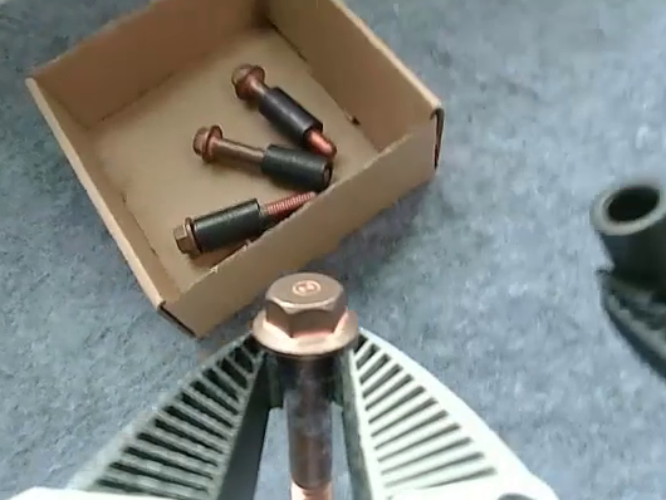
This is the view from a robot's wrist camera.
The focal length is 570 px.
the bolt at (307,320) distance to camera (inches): 4.3
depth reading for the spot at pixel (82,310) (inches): 11.5
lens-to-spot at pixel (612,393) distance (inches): 9.9
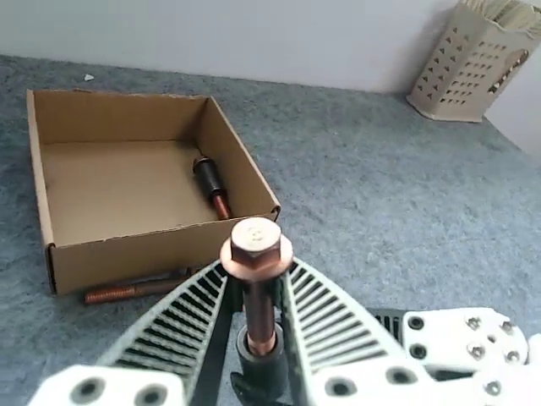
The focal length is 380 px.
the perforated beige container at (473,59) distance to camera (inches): 21.5
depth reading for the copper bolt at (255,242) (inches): 4.1
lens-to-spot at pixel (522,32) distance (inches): 21.0
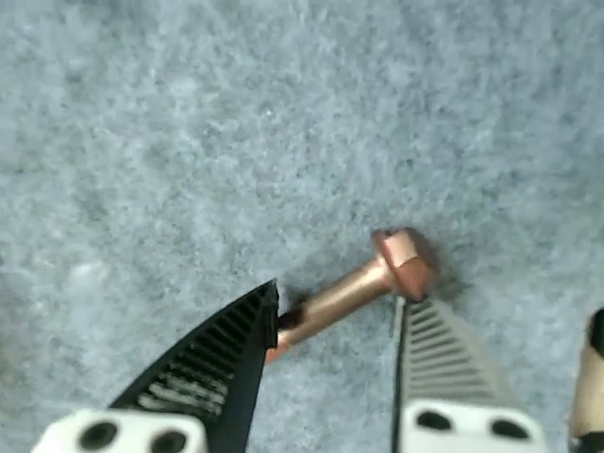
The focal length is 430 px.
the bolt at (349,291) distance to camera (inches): 4.5
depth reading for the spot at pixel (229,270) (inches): 4.9
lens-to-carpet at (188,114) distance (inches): 4.2
